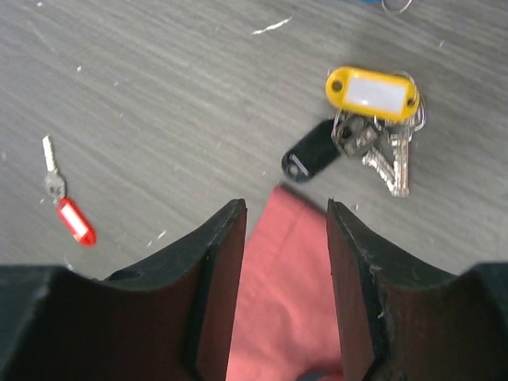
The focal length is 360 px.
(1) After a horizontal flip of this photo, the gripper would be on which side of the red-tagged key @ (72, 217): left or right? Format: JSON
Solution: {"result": "left"}
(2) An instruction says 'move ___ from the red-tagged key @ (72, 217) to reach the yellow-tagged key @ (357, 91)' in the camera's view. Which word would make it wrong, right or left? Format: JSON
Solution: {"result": "left"}
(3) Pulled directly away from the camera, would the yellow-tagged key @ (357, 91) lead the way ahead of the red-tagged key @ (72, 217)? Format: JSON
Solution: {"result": "no"}
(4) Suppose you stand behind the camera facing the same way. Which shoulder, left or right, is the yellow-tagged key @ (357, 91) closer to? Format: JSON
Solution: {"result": "right"}
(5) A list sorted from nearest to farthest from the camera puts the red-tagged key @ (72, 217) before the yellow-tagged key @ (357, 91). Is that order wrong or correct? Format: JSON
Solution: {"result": "wrong"}
